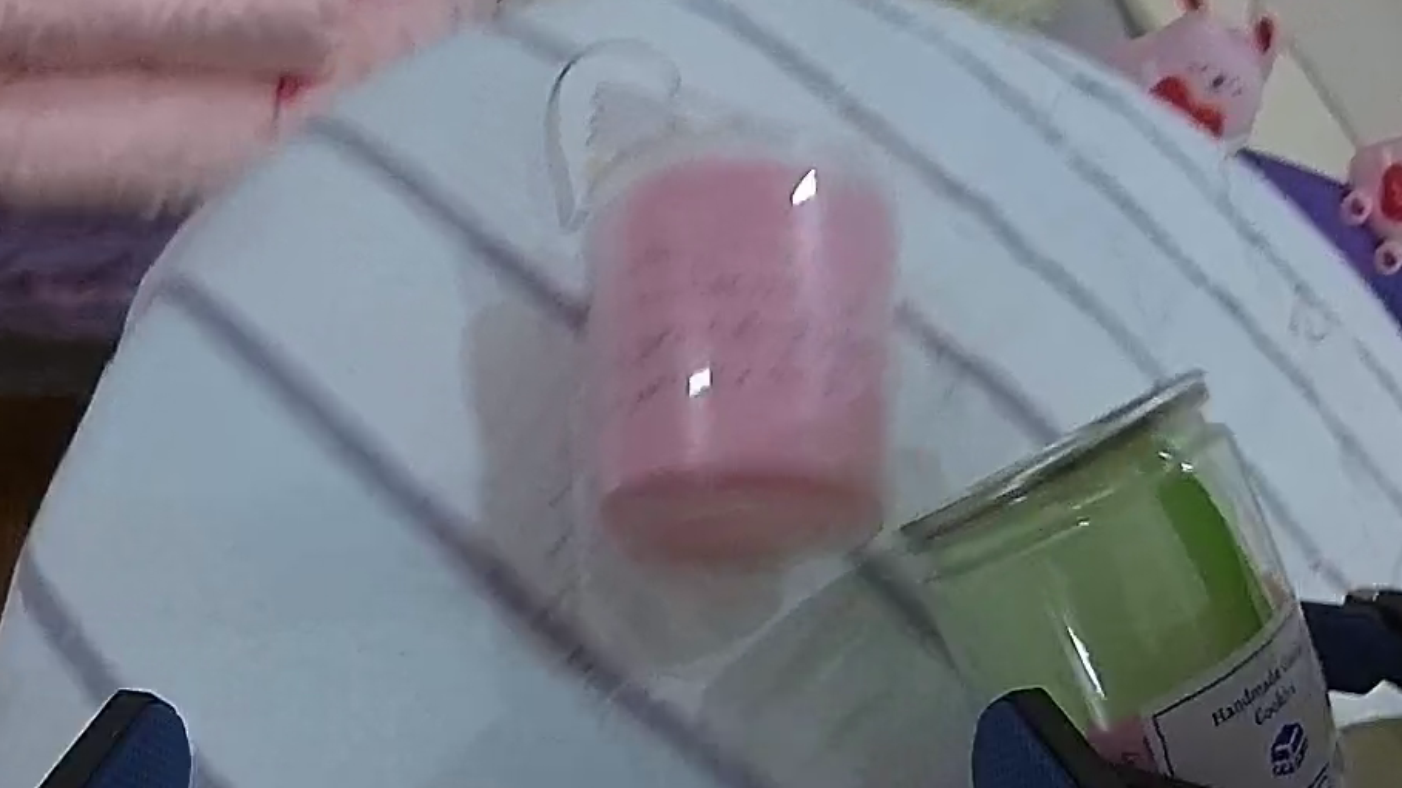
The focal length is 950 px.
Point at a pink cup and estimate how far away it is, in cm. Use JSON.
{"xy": [745, 262], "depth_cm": 16.6}
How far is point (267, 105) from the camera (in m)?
0.581
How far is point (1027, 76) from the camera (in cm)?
31.7
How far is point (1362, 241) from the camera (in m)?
0.621
